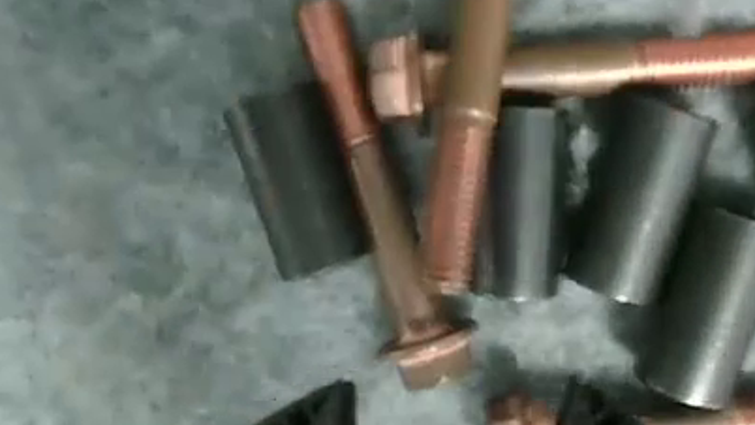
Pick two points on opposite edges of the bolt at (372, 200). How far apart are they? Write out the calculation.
True size ~ 7.3 cm
Edge pixels: (298, 13), (443, 380)
Size in the image = sqrt((443 - 298)**2 + (380 - 13)**2) = 395 px
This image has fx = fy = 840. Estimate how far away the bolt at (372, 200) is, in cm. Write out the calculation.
Distance from the camera = focal length * true size / size in the image = 840 * 7.3 / 395 = 15.5 cm
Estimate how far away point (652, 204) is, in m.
0.14
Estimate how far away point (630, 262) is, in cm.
14.7
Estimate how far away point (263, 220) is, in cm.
15.8
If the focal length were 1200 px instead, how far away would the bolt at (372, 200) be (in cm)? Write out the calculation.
Distance from the camera = focal length * true size / size in the image = 1200 * 7.3 / 395 = 22.2 cm
